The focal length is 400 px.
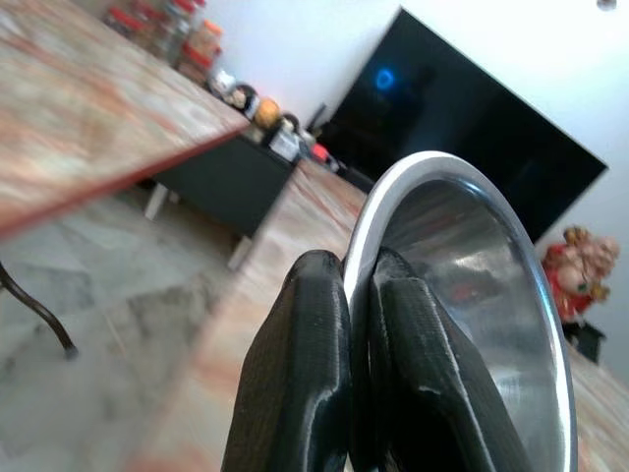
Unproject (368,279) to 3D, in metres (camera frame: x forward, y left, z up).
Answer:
(0.083, -0.011, -0.009)

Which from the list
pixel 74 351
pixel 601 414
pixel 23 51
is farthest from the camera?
pixel 74 351

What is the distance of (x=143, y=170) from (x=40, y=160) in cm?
11.6

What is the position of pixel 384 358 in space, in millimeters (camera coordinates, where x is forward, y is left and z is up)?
(65, -11, -20)

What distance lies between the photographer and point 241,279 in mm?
356

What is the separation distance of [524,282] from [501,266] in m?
0.01

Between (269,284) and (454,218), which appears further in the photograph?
(269,284)

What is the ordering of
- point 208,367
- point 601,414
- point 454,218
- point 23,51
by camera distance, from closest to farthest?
point 454,218
point 208,367
point 23,51
point 601,414

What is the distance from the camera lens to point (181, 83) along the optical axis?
2.794 ft

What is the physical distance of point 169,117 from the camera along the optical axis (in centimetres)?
62.3

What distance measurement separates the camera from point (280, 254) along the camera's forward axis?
0.45m

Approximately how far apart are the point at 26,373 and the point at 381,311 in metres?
1.12

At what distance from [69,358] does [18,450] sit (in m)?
0.23

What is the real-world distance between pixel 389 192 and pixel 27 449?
103.3 cm

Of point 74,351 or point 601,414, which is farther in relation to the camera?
point 74,351

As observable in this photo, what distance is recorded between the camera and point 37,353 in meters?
0.97

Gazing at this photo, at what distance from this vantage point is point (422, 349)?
61 millimetres

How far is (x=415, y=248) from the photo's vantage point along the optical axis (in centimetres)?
15.1

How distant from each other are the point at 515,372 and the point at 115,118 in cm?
51.1

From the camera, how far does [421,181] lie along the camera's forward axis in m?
0.12

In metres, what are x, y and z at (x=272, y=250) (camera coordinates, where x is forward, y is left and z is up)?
(0.442, 0.049, -0.015)

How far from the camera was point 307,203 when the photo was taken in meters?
0.66
